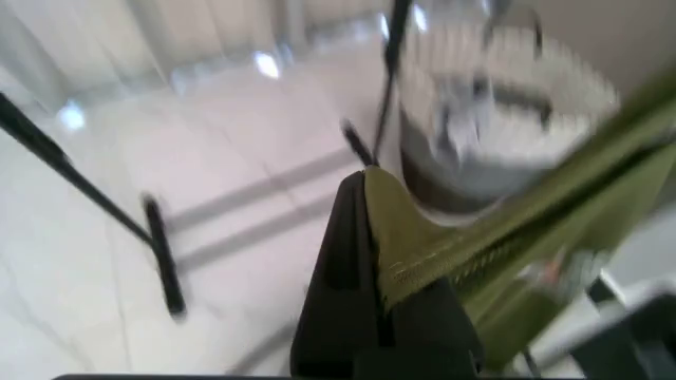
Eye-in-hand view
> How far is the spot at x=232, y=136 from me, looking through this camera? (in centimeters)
124.8 centimeters
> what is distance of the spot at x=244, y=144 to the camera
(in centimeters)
123.3 centimeters
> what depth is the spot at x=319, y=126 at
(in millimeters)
1289 millimeters
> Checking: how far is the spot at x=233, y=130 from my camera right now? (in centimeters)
126.3 centimeters
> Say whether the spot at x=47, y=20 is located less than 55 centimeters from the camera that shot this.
No
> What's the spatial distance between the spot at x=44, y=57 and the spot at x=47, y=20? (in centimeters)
12.9 centimeters
